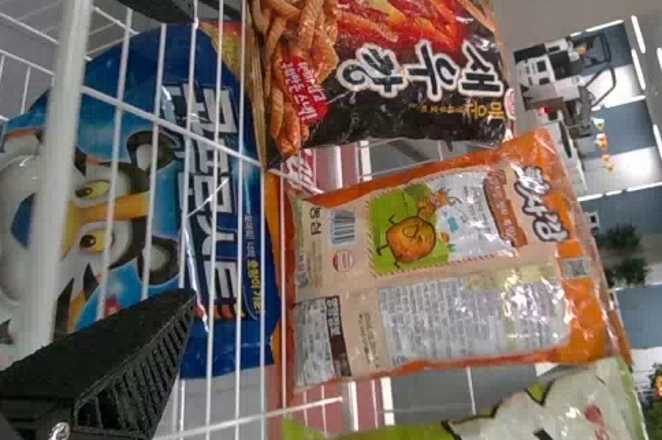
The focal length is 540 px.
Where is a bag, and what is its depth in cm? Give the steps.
Location: (385, 53)
Endpoints: (261, 67), (495, 42)
Apparent span = sqrt((495 - 261)^2 + (67 - 42)^2) = 235 px
Real span: about 18.4 cm
Distance = focal length * real span / apparent span = 540 * 18.4 / 235 = 42.3 cm
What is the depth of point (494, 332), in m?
0.334
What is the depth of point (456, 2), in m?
0.427
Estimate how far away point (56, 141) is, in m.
0.236
